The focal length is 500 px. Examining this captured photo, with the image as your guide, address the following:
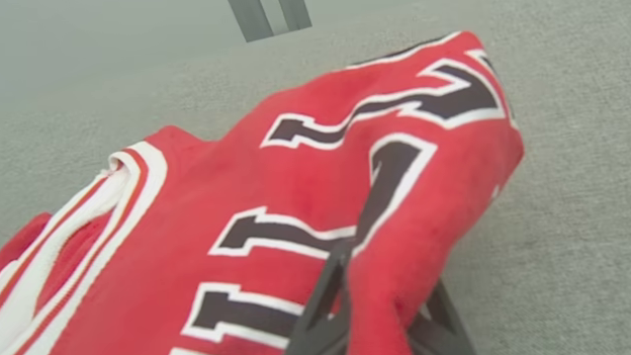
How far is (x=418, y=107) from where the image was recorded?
0.096 meters

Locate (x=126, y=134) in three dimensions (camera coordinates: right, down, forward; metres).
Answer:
(-0.114, -0.026, 0.314)

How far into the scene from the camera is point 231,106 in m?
0.300

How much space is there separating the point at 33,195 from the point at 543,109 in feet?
0.901

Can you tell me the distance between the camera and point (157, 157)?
0.221 metres

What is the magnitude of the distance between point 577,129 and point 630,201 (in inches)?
1.75

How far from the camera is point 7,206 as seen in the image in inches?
11.60

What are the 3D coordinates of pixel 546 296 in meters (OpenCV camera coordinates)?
(0.073, 0.038, 0.149)

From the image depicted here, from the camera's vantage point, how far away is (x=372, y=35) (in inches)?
12.98

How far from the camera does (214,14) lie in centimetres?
67.3

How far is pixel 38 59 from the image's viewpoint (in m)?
0.718

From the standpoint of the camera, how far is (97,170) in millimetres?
289

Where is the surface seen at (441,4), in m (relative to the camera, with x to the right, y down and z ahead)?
(0.086, -0.118, 0.344)

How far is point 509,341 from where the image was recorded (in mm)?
142

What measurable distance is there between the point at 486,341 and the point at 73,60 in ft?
2.364

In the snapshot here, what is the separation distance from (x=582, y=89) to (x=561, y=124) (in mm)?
28
